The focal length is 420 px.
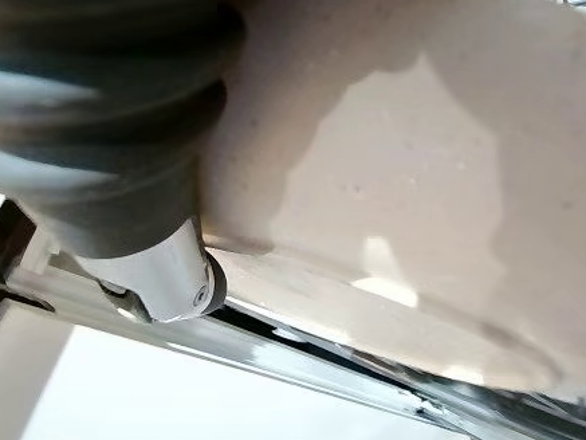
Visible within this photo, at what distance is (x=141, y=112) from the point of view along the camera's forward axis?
0.063 metres

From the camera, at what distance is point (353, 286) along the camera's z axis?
12.5 centimetres

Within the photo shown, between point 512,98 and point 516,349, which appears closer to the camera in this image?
point 512,98

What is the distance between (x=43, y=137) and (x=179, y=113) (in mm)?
20

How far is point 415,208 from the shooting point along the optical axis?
0.092 meters

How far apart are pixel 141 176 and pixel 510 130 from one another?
6.5cm

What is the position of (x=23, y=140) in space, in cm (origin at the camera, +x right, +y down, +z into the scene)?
(-3.9, -1.2, 6.1)

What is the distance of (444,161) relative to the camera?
8.4cm

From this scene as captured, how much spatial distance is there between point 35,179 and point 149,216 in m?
0.021

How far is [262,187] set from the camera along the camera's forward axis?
0.317 feet

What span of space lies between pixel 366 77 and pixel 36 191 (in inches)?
2.28

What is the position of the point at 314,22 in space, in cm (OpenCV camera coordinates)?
(0.3, -3.2, 7.1)

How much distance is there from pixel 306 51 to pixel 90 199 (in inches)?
1.75

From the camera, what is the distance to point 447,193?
3.47 inches

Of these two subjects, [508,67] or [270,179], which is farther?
[270,179]

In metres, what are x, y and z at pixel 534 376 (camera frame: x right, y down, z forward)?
(0.075, 0.049, 0.133)

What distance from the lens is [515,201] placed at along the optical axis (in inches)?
3.39

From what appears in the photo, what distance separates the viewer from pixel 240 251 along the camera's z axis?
114mm

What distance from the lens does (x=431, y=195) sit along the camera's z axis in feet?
0.293

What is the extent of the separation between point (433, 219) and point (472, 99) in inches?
1.10
